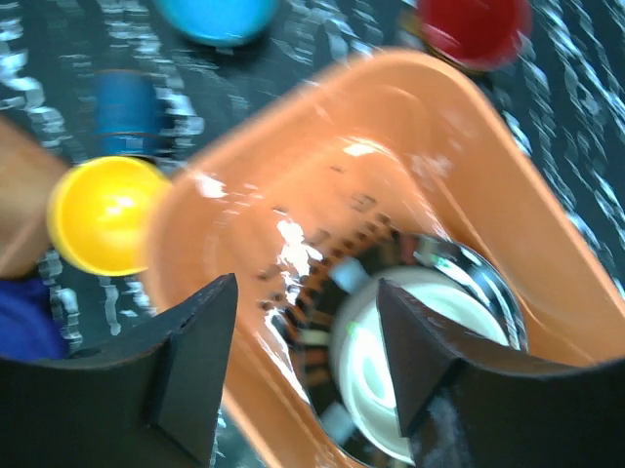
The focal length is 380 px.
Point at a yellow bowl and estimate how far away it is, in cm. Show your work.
Location: (101, 205)
Edge pixels: (86, 270), (120, 156)
Apparent span = sqrt((120 - 86)**2 + (270 - 156)**2) = 119 px
Real span ~ 11.0 cm
Distance from the camera = focal length * real span / apparent span = 380 * 11.0 / 119 = 35.1 cm
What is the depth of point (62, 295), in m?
0.398
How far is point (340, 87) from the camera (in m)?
0.272
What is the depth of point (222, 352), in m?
0.125
